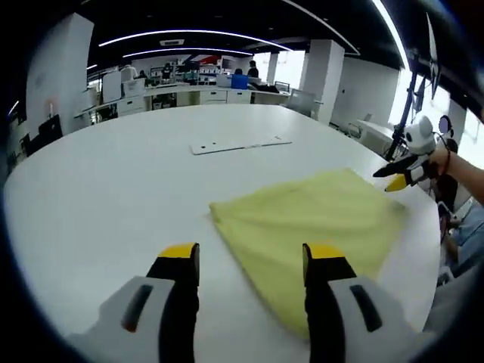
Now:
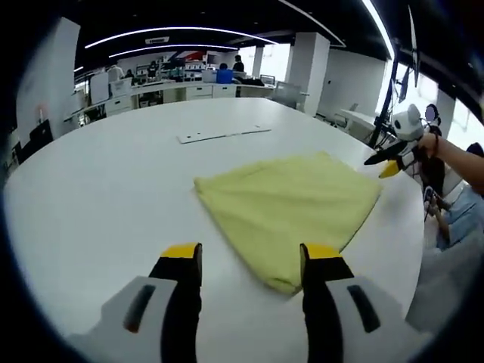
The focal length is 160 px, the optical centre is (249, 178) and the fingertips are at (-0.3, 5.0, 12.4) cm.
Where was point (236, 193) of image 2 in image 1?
[259, 224]
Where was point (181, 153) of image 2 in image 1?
[194, 166]
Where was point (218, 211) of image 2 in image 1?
[238, 245]
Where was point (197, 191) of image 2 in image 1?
[214, 220]
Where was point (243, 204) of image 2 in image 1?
[267, 238]
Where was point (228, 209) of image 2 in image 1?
[251, 244]
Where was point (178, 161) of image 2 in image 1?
[191, 176]
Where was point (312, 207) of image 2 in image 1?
[335, 236]
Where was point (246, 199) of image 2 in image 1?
[270, 231]
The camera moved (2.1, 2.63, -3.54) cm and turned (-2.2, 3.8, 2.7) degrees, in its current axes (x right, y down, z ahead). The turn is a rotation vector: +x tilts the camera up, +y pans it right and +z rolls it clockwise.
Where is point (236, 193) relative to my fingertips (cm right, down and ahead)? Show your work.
Match in image 1: (259, 224)
Lens distortion: small
Without the rotation = (259, 224) rotated by (2.2, -3.8, -2.7) degrees = (250, 217)
Parallax in y = 217 - 193 = 24 px
Pixels from centre = 217 - 178 = 39 px
Depth = (focal length * move down - pixels from centre * move ahead) / parallax = (160 * 2.63 - 39 * (-3.54)) / 24 = (420.8 - (-138.06)) / 24 = 558.86 / 24 = 23.3 cm
Right of the camera = (x - centre x) * depth / focal length = (236 - 249) * 23.3 / 160 = -1.9 cm
Down from the camera = (y - centre y) * depth / focal length = (193 - 178) * 23.3 / 160 = 2.2 cm
Offset = (right, down, depth) - fingertips = (-1.9, 2.2, 23.3) - (-0.3, 5.0, 12.4) = (-1.6, -2.8, 10.9) cm
Is that point where the fingertips would close? no
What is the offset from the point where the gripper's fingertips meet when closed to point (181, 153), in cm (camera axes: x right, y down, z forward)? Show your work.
Match in image 1: (194, 166)
Lens distortion: too large to triangulate
Depth ≈ 32.5 cm
Right of the camera ≈ -14.9 cm
Down from the camera ≈ -5.3 cm
Offset = (right, down, depth) - fingertips = (-14.9, -5.3, 32.5) - (-0.3, 5.0, 12.4) = (-14.6, -10.3, 20.1) cm
Is that point where the fingertips would close? no
